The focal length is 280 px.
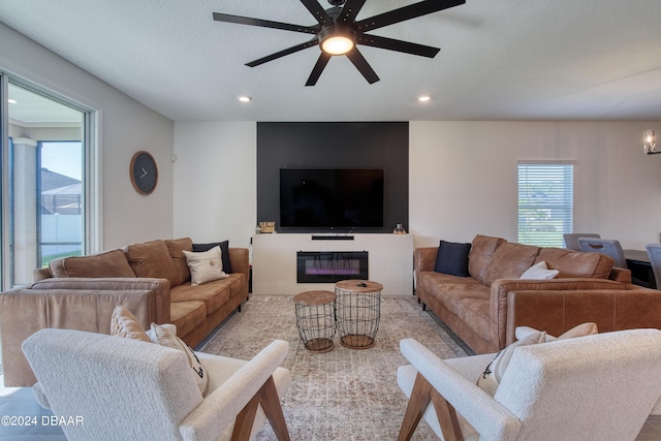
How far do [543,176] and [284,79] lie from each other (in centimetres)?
418

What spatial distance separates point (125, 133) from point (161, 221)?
1.30 meters

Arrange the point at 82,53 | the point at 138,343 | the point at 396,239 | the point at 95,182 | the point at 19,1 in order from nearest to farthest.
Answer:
the point at 138,343
the point at 19,1
the point at 82,53
the point at 95,182
the point at 396,239

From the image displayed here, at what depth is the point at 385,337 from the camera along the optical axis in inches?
109

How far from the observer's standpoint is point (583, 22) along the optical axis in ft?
6.82

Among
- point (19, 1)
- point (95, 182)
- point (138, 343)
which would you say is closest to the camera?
point (138, 343)

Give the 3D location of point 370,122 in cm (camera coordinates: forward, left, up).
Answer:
(442, -62, 153)

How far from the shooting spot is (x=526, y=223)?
4.49 meters

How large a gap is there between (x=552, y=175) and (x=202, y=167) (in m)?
5.48

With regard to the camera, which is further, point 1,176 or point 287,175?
point 287,175

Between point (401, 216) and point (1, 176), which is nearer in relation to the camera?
point (1, 176)

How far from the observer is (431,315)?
11.1 ft

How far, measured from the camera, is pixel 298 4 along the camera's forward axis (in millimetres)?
1930

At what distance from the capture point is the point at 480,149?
14.5ft

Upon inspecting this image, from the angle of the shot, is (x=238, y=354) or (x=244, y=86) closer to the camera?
(x=238, y=354)

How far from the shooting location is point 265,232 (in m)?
4.32

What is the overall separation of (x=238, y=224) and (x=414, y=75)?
127 inches

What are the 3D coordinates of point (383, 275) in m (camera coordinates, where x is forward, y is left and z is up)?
(4.21, -0.79, -0.81)

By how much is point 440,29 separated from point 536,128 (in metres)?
3.22

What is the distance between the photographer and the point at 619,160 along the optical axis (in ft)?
14.3

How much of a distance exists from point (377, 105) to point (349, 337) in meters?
2.88

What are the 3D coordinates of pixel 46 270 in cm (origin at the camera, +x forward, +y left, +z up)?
(201, 201, -35)

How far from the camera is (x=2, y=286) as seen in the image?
223 cm
